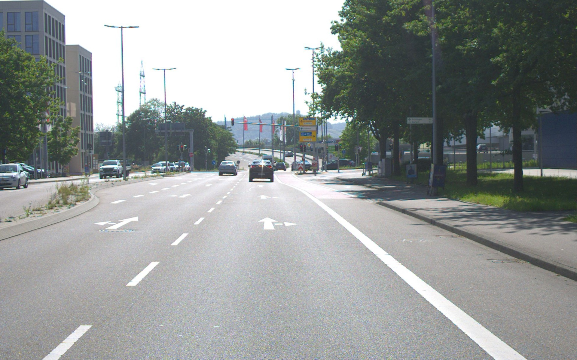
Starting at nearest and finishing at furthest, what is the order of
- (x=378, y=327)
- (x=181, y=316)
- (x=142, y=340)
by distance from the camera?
1. (x=142, y=340)
2. (x=378, y=327)
3. (x=181, y=316)

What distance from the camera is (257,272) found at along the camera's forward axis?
14296 mm

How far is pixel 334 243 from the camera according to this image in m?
19.1

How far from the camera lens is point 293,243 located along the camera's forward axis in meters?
19.2

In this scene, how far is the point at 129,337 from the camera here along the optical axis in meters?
8.94

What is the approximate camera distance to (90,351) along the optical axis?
8.31m

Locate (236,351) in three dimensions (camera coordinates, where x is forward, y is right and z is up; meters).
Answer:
(8.30, -0.40, -1.40)

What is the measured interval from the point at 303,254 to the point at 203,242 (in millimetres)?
3003

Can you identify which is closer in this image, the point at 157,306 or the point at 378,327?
the point at 378,327

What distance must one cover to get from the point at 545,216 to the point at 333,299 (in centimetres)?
1407

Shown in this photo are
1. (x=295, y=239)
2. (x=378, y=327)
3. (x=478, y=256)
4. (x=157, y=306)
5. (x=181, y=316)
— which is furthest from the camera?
(x=295, y=239)

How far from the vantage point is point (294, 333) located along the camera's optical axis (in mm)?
9294

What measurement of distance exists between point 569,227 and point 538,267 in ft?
20.2

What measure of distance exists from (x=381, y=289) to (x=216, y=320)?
3.14 meters

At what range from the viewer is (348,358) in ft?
26.4

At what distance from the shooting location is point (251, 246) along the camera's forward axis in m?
19.0

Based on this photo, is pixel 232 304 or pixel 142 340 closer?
pixel 142 340

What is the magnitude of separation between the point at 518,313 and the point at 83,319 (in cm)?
437

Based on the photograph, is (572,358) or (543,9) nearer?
(572,358)

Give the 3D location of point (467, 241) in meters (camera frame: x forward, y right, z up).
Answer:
(19.54, 3.43, -1.23)

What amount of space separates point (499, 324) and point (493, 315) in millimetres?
510

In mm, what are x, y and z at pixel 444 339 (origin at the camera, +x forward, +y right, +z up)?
(8950, 1369, -1407)

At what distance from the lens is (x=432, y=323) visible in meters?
9.83
